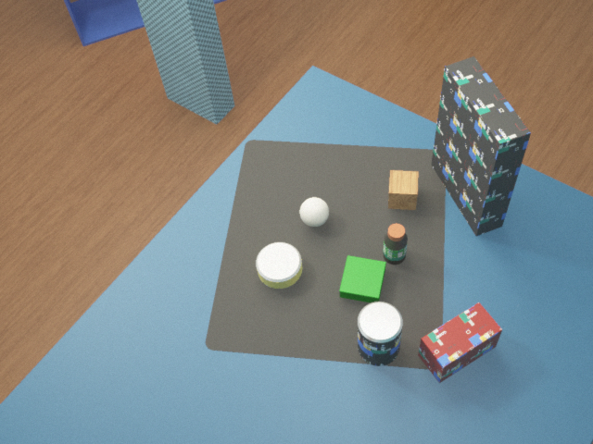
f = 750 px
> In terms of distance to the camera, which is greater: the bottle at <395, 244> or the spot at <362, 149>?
spot at <362, 149>
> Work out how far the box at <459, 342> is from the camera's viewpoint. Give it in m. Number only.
1.23
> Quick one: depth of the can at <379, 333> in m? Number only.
1.21
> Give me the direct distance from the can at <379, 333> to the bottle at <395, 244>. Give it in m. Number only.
0.20
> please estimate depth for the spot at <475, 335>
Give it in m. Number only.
1.24
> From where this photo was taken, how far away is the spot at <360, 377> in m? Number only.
1.29
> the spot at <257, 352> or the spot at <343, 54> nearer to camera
spot at <257, 352>
